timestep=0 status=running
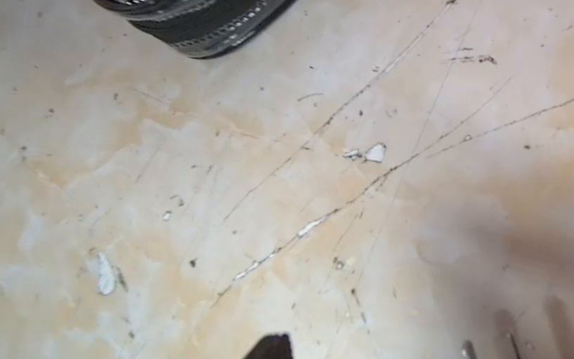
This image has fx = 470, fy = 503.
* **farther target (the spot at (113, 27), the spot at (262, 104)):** The spot at (113, 27)
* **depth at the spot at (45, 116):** 26.3cm
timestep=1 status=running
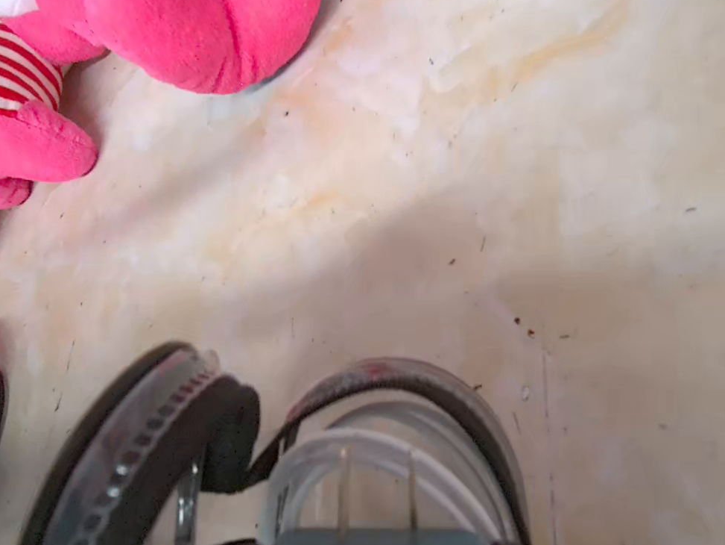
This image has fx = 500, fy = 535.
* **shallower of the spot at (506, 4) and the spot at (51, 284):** The spot at (506, 4)
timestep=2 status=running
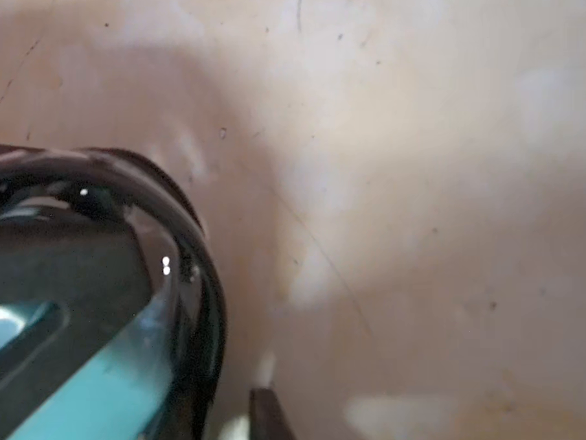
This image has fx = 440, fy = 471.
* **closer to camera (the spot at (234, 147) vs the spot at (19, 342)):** The spot at (19, 342)
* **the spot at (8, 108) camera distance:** 13.3cm
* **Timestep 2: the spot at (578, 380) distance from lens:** 9.1cm
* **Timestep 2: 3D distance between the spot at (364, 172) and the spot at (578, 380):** 5.1cm
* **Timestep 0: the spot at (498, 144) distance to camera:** 13.7cm
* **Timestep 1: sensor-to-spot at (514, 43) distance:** 18.3cm
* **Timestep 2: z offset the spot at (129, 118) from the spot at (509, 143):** 2.6cm
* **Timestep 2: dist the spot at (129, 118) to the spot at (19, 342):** 6.2cm
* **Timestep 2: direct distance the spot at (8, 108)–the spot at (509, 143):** 14.6cm
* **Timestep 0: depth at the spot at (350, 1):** 17.8cm
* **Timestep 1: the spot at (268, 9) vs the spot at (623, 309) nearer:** The spot at (623, 309)
